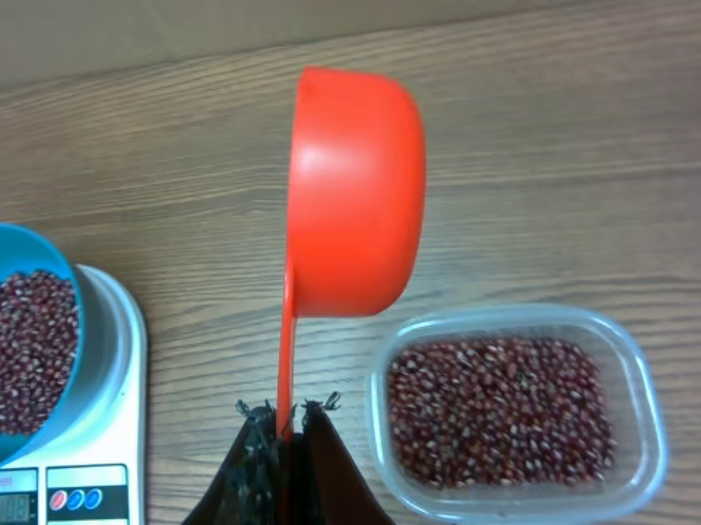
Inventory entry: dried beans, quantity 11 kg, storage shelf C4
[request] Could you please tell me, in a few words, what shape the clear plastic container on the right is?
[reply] Rectangular with rounded corners
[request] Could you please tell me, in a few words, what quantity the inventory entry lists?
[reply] 11 kg
[request] How far apart are the orange scoop located at [358, 190] and the point at [59, 461] in real space, point to point, in inches? Round it. Tell me briefly.
[reply] Around 15 inches.
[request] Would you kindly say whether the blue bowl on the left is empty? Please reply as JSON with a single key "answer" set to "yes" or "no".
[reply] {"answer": "no"}
[request] what's the real distance the point at [498, 92] to the point at [170, 407]
(in inches) Round it. Tell me briefly.
[reply] I get 15 inches.
[request] Estimate the camera's range to the orange scoop located at [358, 190]. (in inches) Round it. Tell me briefly.
[reply] Depth: 4 inches.
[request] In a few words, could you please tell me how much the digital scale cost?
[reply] Can't tell from the photo
